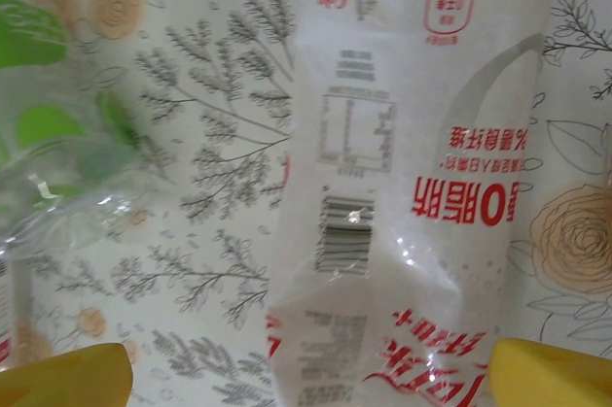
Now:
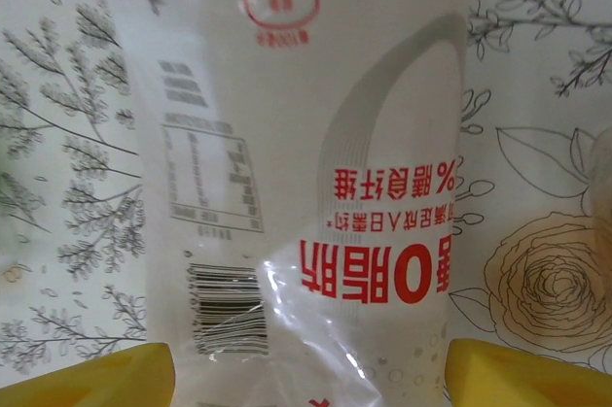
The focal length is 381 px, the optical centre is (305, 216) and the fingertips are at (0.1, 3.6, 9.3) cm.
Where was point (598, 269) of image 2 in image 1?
out of view
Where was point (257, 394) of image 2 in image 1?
[353, 306]
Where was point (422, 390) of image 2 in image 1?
[489, 294]
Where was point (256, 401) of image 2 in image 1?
[352, 312]
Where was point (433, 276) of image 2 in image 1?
[505, 208]
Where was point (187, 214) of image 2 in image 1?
[331, 158]
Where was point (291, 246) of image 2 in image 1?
[409, 181]
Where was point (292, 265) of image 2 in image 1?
[407, 196]
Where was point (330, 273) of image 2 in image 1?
[436, 200]
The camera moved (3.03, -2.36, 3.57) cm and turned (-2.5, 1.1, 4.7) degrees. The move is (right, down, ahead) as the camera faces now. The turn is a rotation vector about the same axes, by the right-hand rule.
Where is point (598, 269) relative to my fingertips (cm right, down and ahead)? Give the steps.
In image 1: out of view, so can't triangulate
Depth ≈ 9.6 cm
Right of the camera = (x − centre x) × depth / focal length = (598 − 305) × 9.6 / 381 = 7.4 cm
Down from the camera = (y − centre y) × depth / focal length = (269 − 216) × 9.6 / 381 = 1.3 cm
From the fingertips = (right, down, depth) − fingertips = (7.4, 1.3, 9.6) − (0.1, 3.6, 9.3) = (7.3, -2.3, 0.3) cm
Between the fingers? no
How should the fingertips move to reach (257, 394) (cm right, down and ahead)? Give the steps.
In image 1: (353, 306)
Lens distortion: small
Corrected for the turn = (353, 306) rotated by (2.5, -1.1, -4.7) degrees = (352, 285)
Disparity in y = 285 − 394 = -109 px
Pixels from centre = 285 − 216 = 69 px
Depth = (focal length × move down − pixels from centre × move ahead) / disparity = (381 × (-2.36) − 69 × 3.57) / (-109) = (-899.16 − 246.33) / (-109) = -1145.49 / (-109) = 10.5 cm
Right of the camera = (x − centre x) × depth / focal length = (257 − 305) × 10.5 / 381 = -1.3 cm
Down from the camera = (y − centre y) × depth / focal length = (394 − 216) × 10.5 / 381 = 4.9 cm
From the fingertips = (right, down, depth) − fingertips = (-1.3, 4.9, 10.5) − (0.1, 3.6, 9.3) = (-1.4, 1.3, 1.2) cm
Between the fingers? maybe
